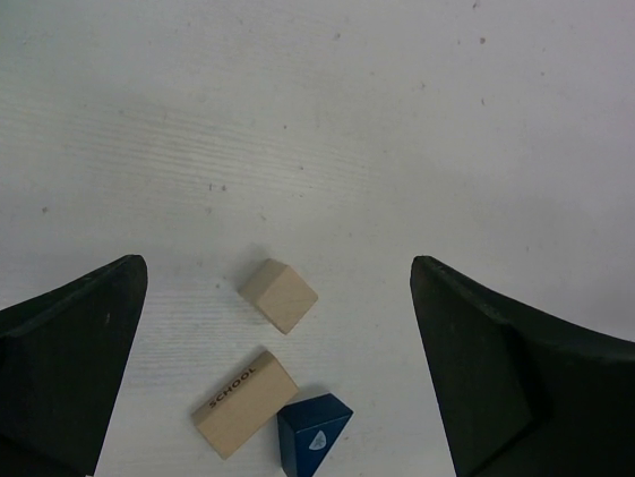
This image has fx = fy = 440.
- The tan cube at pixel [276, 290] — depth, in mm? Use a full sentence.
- Relative to the camera, the tan cube at pixel [276, 290] sits at a depth of 249 mm.
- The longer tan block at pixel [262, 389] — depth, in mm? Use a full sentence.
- Relative to the camera, the longer tan block at pixel [262, 389] sits at a depth of 264 mm.
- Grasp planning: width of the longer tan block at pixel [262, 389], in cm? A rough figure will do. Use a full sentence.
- The longer tan block at pixel [262, 389] has a width of 3 cm.
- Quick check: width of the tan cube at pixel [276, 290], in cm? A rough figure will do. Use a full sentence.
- The tan cube at pixel [276, 290] measures 4 cm across.
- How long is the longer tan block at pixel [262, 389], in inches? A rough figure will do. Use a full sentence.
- Measured end to end, the longer tan block at pixel [262, 389] is approximately 2 in.
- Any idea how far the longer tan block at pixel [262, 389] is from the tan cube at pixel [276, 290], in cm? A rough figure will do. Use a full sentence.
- In the real scene, the longer tan block at pixel [262, 389] and the tan cube at pixel [276, 290] are separated by 6 cm, point to point.
